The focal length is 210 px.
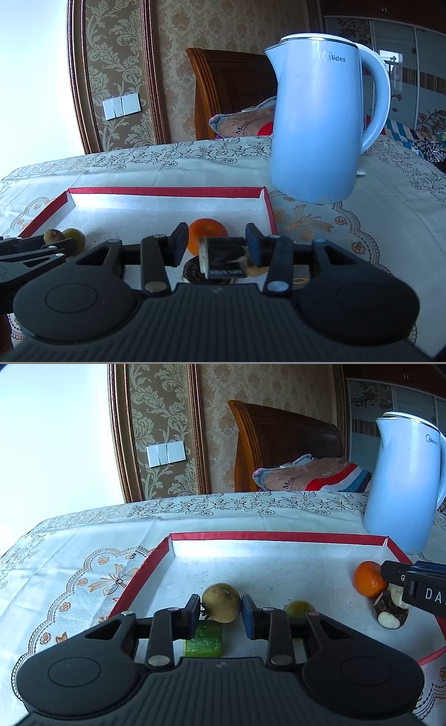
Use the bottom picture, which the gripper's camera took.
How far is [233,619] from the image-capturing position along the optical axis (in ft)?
0.570

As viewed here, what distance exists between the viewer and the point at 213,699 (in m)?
0.044

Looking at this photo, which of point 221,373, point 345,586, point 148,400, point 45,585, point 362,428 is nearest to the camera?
point 345,586

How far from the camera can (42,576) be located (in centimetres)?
26.0

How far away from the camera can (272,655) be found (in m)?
0.063

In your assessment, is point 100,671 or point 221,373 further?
point 221,373

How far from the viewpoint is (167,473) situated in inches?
32.71

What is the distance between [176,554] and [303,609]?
0.607 ft

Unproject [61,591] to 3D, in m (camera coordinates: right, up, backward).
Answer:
(-0.228, -0.060, -0.229)

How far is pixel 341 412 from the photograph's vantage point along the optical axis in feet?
6.471

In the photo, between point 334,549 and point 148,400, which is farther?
point 148,400

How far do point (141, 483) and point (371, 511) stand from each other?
77.9cm

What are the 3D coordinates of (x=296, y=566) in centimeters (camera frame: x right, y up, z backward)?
(9.4, -2.1, -24.5)

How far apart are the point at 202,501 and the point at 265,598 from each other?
1.083ft

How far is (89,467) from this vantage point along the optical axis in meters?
0.640

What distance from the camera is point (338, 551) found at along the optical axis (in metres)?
0.249

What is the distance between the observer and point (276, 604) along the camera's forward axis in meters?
0.200

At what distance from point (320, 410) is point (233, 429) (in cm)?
140.0

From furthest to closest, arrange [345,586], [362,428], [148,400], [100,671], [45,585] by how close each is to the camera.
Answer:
1. [362,428]
2. [148,400]
3. [45,585]
4. [345,586]
5. [100,671]

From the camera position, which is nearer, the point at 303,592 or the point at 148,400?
the point at 303,592

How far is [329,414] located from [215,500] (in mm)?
2360

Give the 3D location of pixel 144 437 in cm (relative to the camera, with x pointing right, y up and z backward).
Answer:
(-30.0, 44.0, -69.7)

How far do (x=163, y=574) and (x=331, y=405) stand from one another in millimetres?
2715
